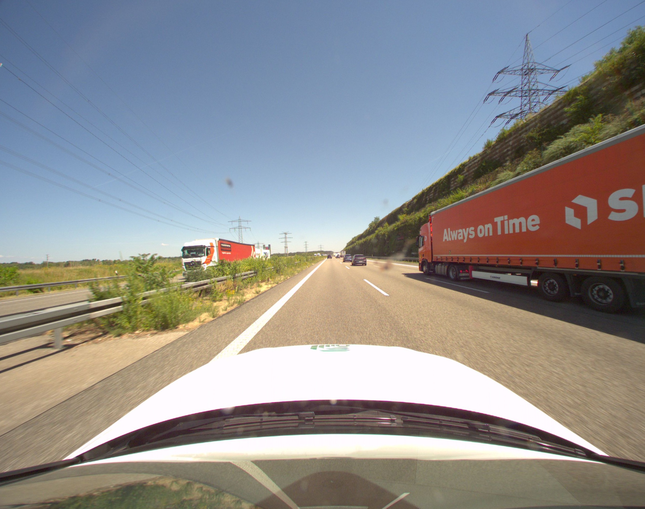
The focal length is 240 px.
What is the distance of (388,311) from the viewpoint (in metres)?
6.42

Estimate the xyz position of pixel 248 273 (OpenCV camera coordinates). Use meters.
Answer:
(-4.20, 1.09, 12.93)

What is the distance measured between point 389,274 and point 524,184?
10644mm

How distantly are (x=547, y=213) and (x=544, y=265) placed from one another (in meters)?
1.53

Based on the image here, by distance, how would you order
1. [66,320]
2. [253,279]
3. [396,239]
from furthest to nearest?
[396,239]
[253,279]
[66,320]

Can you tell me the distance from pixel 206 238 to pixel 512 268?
26608 millimetres

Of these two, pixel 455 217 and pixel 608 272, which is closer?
pixel 608 272

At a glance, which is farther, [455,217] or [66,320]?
[455,217]

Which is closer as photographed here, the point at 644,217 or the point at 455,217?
the point at 644,217

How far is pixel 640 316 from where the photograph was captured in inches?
201

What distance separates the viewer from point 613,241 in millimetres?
5506

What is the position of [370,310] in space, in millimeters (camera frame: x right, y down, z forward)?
(1195, 1548, 6616)

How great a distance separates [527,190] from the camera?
7796 millimetres

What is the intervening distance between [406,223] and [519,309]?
49299mm

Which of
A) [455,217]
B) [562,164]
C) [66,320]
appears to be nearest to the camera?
[66,320]

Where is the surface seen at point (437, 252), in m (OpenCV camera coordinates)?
(6.69, -0.01, 14.59)

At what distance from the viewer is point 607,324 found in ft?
15.6

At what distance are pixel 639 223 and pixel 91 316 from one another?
11117 millimetres

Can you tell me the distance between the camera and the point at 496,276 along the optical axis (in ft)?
31.2

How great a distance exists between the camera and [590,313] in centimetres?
567

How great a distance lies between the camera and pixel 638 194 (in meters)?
5.05

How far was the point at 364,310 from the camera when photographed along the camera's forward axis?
21.6ft

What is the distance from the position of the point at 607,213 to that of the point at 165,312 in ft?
33.7
